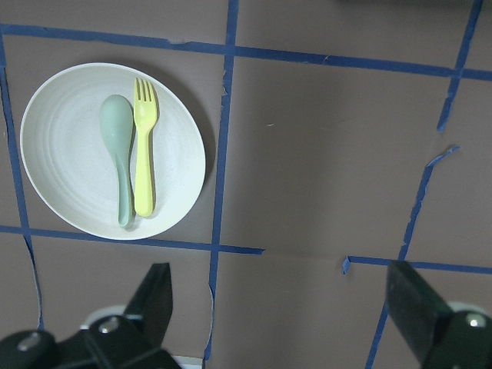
- width (the plate): 19.8 cm
